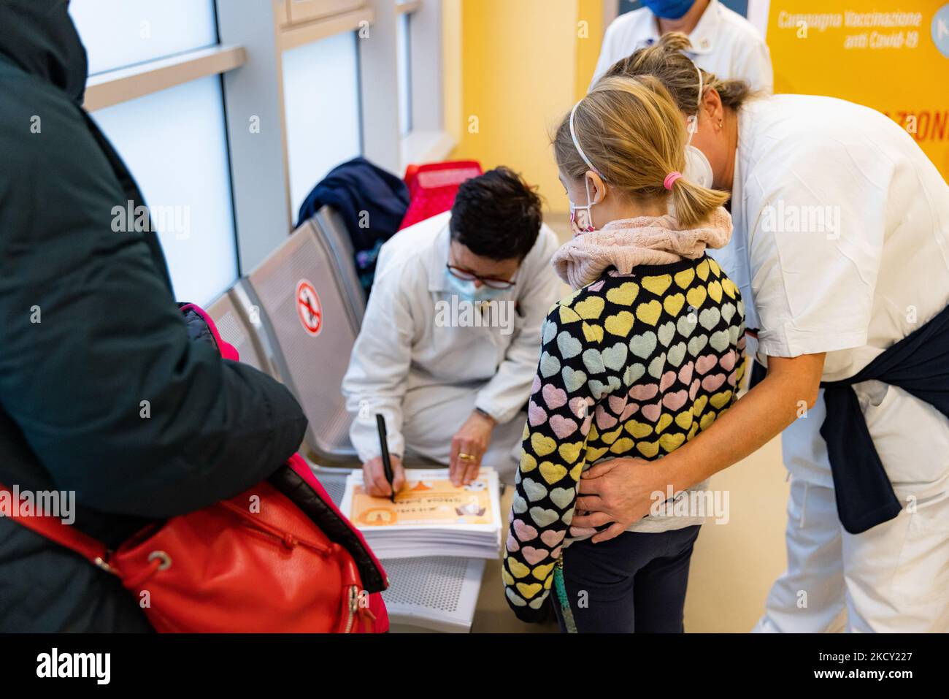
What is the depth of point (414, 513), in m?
1.845
